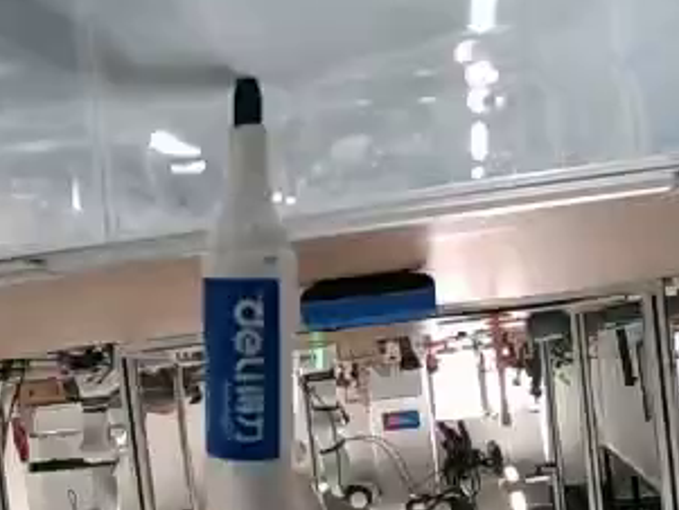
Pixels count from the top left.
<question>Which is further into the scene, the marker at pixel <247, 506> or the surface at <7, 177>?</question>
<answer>the surface at <7, 177></answer>
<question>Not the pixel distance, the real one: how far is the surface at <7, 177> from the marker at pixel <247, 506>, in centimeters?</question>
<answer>10.5cm</answer>
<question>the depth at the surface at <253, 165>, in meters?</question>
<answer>0.132m</answer>
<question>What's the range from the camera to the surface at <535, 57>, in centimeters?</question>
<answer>15.7cm</answer>
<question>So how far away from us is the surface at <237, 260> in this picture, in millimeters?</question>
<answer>127mm</answer>
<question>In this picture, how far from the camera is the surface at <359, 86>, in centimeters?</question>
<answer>16.2cm</answer>
